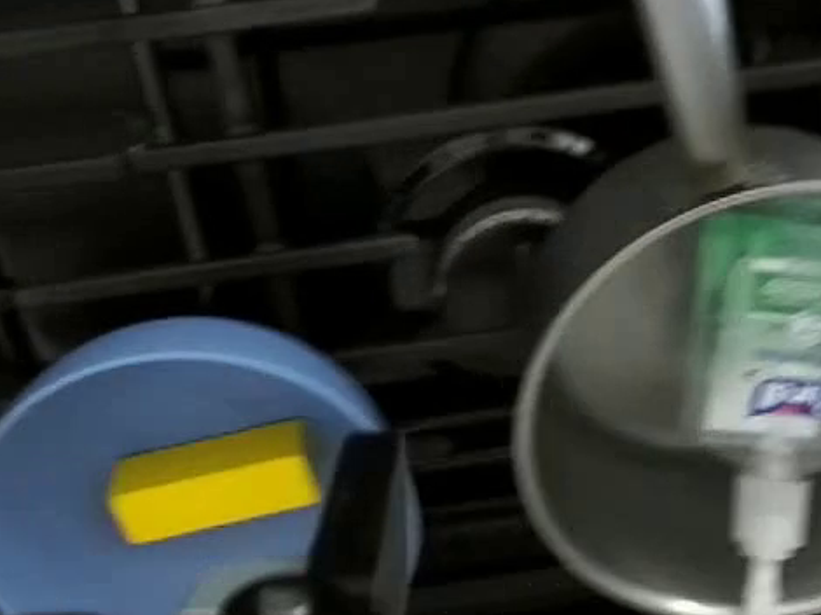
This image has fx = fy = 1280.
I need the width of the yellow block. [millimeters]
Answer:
To fit around the yellow block, the fingers should spread 38 mm.
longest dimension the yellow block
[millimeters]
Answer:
Along its longest axis, the yellow block measures 85 mm.
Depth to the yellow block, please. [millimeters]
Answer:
The depth at the yellow block is 529 mm.
